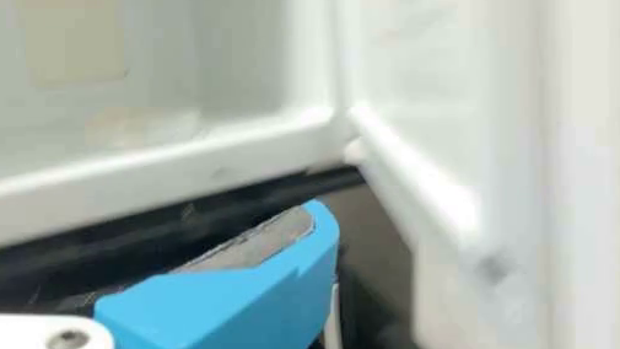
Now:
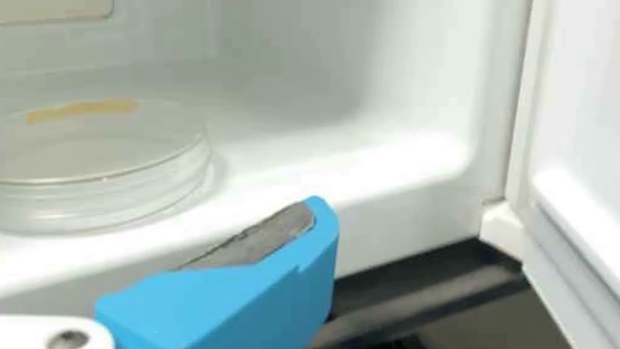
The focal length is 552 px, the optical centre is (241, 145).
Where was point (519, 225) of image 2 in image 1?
[359, 147]
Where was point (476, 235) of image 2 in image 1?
[342, 156]
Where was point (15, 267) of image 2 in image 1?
[112, 156]
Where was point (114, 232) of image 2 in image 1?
[154, 146]
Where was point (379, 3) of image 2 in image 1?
[287, 46]
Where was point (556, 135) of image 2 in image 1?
[364, 95]
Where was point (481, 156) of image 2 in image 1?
[337, 114]
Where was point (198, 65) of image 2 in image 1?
[188, 104]
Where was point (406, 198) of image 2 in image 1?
[299, 134]
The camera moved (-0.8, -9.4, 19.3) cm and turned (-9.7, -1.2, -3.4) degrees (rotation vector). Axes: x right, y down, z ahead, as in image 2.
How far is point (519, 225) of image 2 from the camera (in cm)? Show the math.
In image 1: (359, 147)
Lens distortion: small
Corrected for the turn = (359, 147) rotated by (9.7, 1.2, 3.4) degrees = (375, 60)
Shift in y = 60 − 225 = -165 px
Pixels from centre = 60 − 145 = -85 px
Depth = (focal length × move down − pixels from centre × move ahead) / shift = (552 × (-9.4) − (-85) × 19.3) / (-165) = (-5188.8 − (-1640.5)) / (-165) = -3548.3 / (-165) = 21.5 cm
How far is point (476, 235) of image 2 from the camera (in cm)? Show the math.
In image 1: (342, 156)
Lens distortion: small
Corrected for the turn = (342, 156) rotated by (9.7, 1.2, 3.4) degrees = (357, 68)
Shift in y = 68 − 235 = -167 px
Pixels from centre = 68 − 145 = -77 px
Depth = (focal length × move down − pixels from centre × move ahead) / shift = (552 × (-9.4) − (-77) × 19.3) / (-167) = (-5188.8 − (-1486.1)) / (-167) = -3702.7 / (-167) = 22.2 cm
